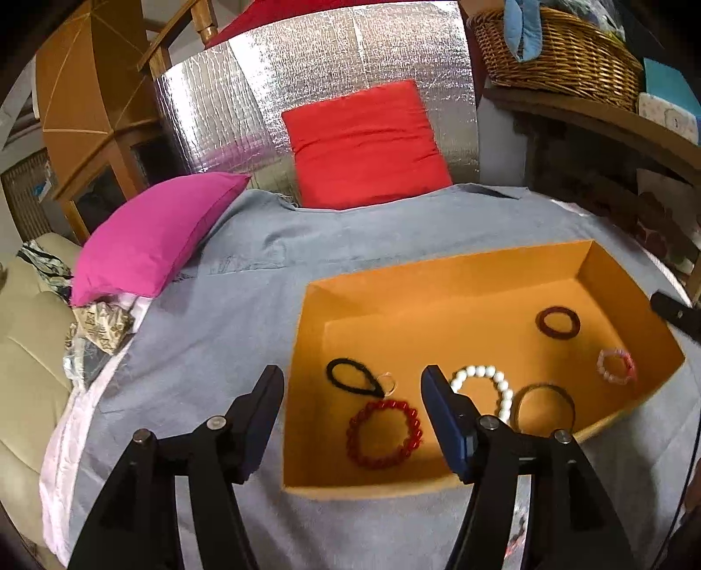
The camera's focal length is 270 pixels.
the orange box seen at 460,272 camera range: 26.8 cm
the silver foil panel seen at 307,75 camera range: 58.2 cm
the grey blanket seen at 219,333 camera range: 34.6 cm
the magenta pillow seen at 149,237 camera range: 33.3 cm
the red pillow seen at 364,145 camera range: 62.0 cm
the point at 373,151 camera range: 61.7 cm
